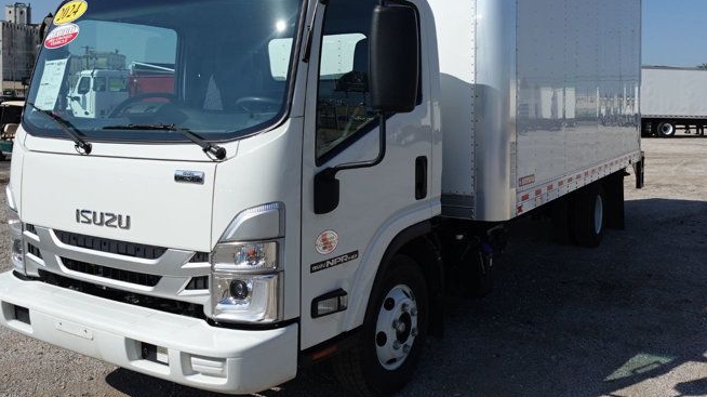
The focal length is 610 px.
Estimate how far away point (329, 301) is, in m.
2.544
